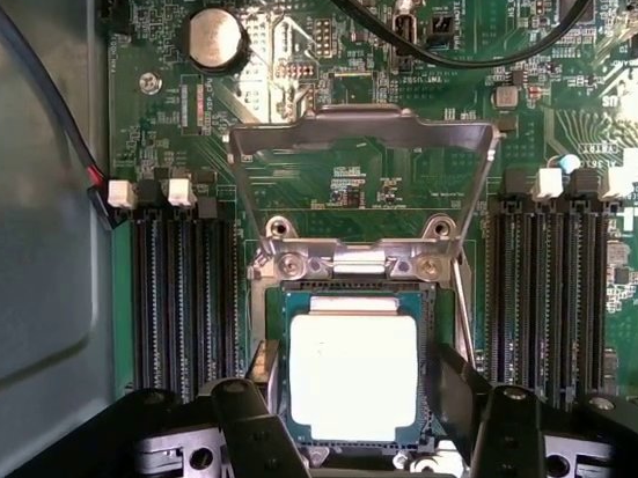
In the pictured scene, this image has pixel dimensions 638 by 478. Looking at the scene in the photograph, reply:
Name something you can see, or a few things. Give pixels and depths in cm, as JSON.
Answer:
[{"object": "cpu", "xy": [354, 373], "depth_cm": 14.3}]

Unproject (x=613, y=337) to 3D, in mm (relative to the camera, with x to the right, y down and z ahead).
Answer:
(100, 33, 153)

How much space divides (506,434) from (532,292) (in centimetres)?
7.9

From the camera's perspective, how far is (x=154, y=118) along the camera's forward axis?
0.536 feet

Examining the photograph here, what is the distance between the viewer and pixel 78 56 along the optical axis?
151 millimetres

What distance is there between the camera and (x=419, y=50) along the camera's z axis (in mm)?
133

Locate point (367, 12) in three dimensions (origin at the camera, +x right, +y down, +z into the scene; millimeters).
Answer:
(14, -65, 128)

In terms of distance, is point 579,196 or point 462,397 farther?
point 579,196

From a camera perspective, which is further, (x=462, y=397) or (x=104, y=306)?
(x=104, y=306)

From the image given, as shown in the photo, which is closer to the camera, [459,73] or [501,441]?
[501,441]

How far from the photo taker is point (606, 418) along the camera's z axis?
0.091m

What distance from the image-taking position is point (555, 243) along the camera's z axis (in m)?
0.149

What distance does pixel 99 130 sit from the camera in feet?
0.528

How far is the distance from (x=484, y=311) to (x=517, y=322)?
11 millimetres

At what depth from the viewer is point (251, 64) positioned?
15.9 cm

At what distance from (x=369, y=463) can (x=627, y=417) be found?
3.61 inches

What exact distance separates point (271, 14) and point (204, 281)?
0.318ft

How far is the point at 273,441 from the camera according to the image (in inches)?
3.17
